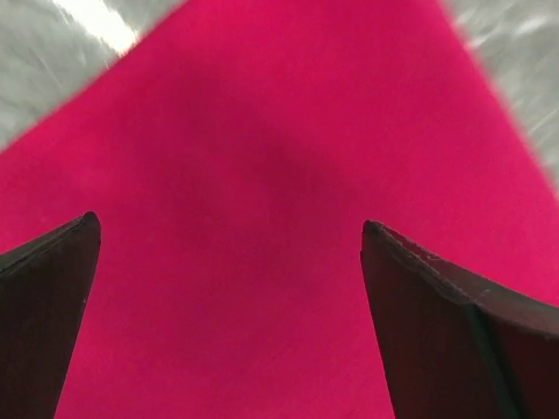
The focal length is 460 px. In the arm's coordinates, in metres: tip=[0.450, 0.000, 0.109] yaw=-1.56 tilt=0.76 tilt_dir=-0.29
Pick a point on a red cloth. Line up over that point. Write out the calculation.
Red cloth: pixel (309, 101)
Going straight down, the gripper lands at: (189, 180)
Error right in the image ≈ 0.064 m
Error up in the image ≈ 0.040 m
Image right, in the arm's axes = (cos(yaw), sin(yaw)) = (cos(-1.56), sin(-1.56)) = (0.011, -1.000)
Image up, in the arm's axes = (-sin(yaw), cos(yaw)) = (1.000, 0.011)
Move = error right × image right + error up × image up = 0.064 × (0.011, -1.000) + 0.040 × (1.000, 0.011) = (0.041, -0.064) m
Target = tip + move = (0.450, 0.000) + (0.041, -0.064) = (0.491, -0.064) m
Length of the move = √(0.041² + (-0.064)²) = 0.076 m
Already lined up (within 0.02 m)? 0.076 ≥ 0.02, so no
